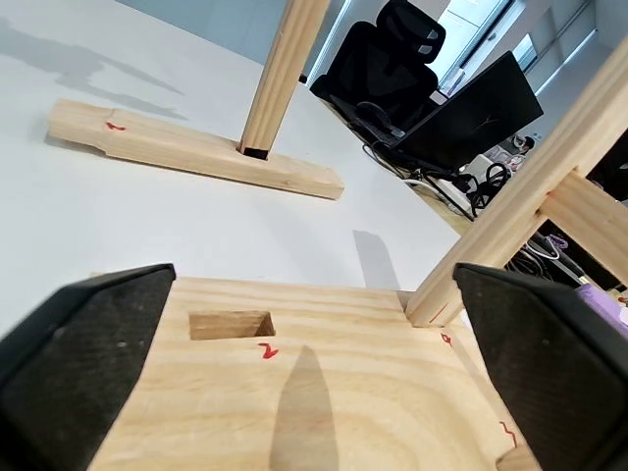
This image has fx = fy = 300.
Q1. Which is nearer to us in this shot, the surface at (128, 81) or the seat board near (374, 343)? Use a full sentence.
A1. The surface at (128, 81) and the seat board near (374, 343) differ in depth, and the closer of them is the seat board near (374, 343).

Q2. Camera-to-surface at (94, 184) range? Use a full sentence.
A2. The camera depth at the surface at (94, 184) is 178mm.

Q3. Say the depth of the surface at (221, 271). Use a full sentence.
A3. The z-distance from the camera to the surface at (221, 271) is 180mm.

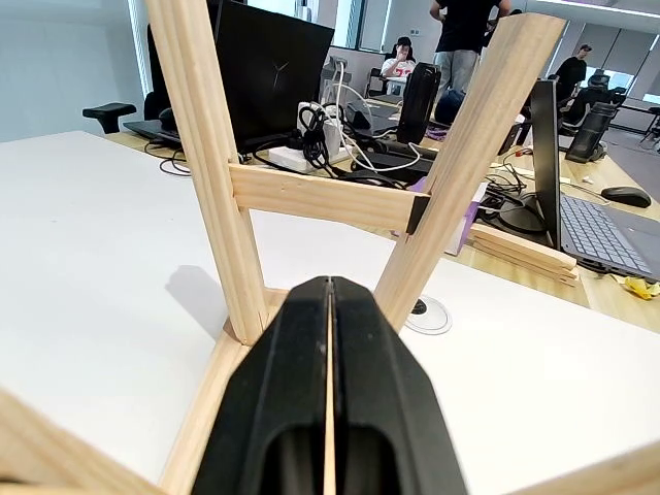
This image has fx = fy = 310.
Q4. Which is nearer to us in this shot, the surface at (479, 174) or the surface at (509, 398)? Use a full sentence.
A4. The surface at (479, 174) and the surface at (509, 398) differ in depth, and the closer of them is the surface at (479, 174).

Q5. Camera-to-crossbar near (319, 198) range? Use a full sentence.
A5. The camera depth at the crossbar near (319, 198) is 176mm.

Q6. Say the depth of the surface at (440, 364). Use a full sentence.
A6. The z-distance from the camera to the surface at (440, 364) is 263mm.

